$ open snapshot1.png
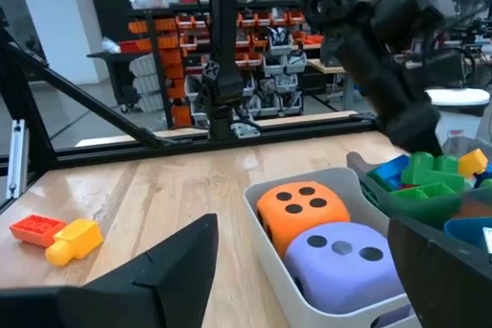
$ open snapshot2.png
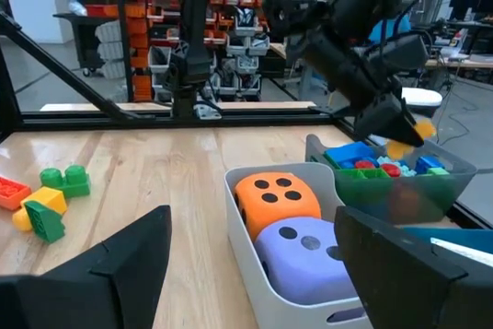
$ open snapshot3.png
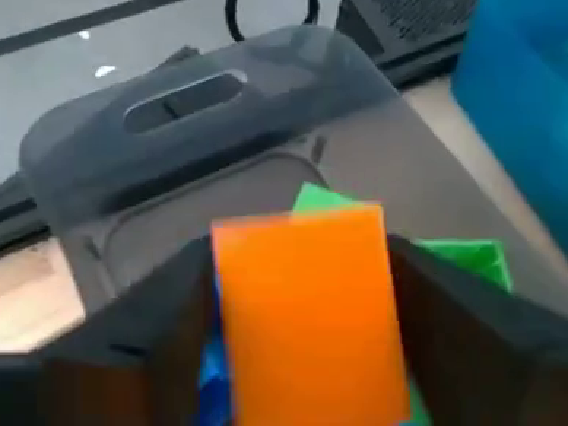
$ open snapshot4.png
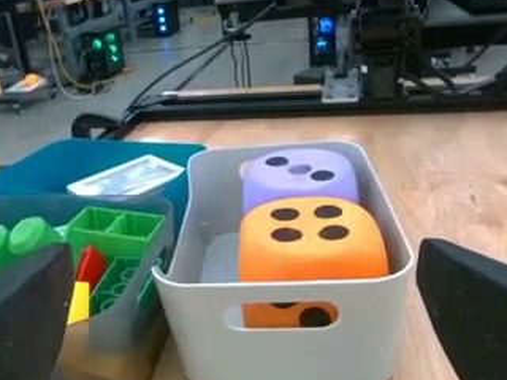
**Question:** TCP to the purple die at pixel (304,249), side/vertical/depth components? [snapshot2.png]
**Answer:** right: 0.053 m, down: 0.092 m and forward: 0.109 m

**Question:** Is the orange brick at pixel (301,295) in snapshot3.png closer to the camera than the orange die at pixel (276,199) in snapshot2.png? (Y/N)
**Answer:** Y

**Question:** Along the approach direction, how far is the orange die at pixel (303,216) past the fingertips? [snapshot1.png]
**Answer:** approx. 0.163 m

